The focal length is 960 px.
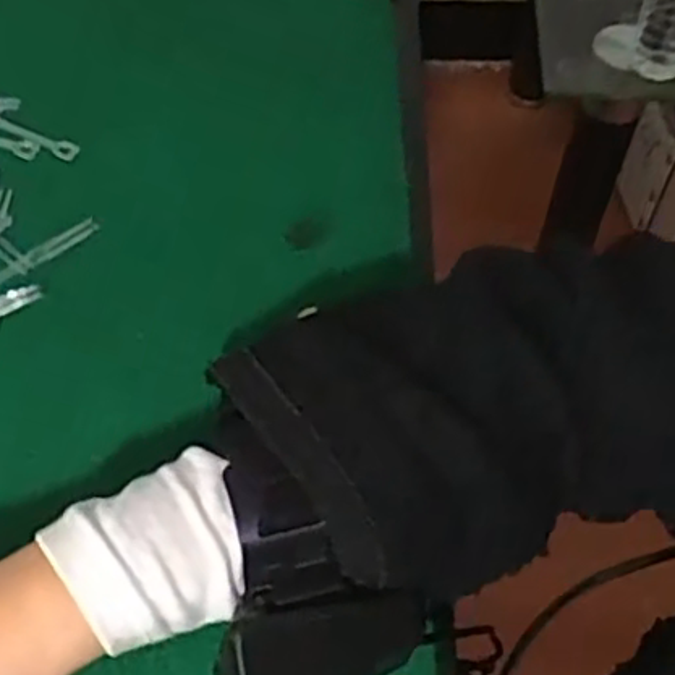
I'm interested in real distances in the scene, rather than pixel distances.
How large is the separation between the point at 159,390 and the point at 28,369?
0.192 ft

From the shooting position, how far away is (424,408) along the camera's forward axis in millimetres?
328

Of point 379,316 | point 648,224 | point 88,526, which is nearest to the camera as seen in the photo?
point 88,526

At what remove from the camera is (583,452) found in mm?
366

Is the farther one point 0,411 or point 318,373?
point 0,411

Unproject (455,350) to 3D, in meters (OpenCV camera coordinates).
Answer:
(0.042, 0.005, 0.340)

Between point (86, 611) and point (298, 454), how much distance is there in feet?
0.28

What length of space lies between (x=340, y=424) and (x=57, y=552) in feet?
0.33

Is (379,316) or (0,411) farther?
(0,411)

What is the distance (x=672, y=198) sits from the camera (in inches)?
51.77

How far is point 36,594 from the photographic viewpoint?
0.951ft

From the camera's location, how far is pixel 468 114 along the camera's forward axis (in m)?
1.50

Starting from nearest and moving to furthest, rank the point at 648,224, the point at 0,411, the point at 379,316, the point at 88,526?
the point at 88,526 → the point at 379,316 → the point at 0,411 → the point at 648,224

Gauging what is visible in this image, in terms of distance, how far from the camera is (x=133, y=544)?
30.1 cm

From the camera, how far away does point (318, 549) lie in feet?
1.05

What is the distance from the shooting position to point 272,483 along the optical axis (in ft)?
1.04

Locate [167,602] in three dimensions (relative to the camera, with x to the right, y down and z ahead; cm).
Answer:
(-5.5, 8.6, 30.3)

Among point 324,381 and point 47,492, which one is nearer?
point 324,381

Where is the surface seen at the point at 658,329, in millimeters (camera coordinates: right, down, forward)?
(116, -2, 347)

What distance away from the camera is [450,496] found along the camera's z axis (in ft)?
1.06

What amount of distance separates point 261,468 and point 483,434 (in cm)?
7.8

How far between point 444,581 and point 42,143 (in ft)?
1.02

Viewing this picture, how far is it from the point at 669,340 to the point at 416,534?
116mm
